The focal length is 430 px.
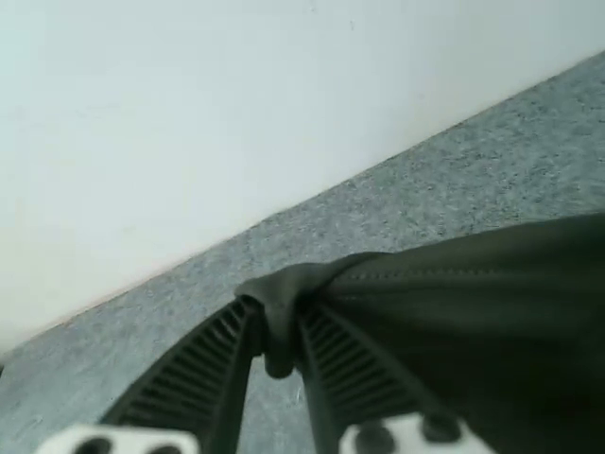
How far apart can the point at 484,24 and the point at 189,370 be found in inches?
13.71

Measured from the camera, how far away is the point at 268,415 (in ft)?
1.020

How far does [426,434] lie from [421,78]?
0.335 metres

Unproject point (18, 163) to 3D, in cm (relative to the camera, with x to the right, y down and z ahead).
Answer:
(-23.0, -5.3, 34.9)

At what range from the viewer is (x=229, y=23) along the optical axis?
0.981 feet

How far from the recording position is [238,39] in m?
0.308

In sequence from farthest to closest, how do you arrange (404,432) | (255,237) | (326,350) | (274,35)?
(255,237) → (274,35) → (326,350) → (404,432)

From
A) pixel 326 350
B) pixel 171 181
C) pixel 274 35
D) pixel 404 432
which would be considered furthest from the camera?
pixel 171 181

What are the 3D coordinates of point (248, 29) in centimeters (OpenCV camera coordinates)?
(-3.8, -14.1, 30.5)

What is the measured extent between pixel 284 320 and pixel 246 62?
0.255 m

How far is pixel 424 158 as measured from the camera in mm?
385

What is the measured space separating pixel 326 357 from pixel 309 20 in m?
0.274

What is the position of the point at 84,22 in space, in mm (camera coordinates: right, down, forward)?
(-143, -136, 282)

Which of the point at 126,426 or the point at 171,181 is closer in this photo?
the point at 126,426

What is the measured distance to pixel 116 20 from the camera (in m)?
0.285

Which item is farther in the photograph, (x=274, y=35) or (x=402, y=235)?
(x=402, y=235)

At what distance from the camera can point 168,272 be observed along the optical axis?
0.466 meters

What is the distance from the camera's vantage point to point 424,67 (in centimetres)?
35.1

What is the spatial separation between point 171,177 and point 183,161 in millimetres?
22

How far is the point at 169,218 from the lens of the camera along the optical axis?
421mm

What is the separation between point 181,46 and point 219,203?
0.506 ft

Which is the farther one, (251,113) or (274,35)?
(251,113)

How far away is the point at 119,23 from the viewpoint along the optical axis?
0.286 metres
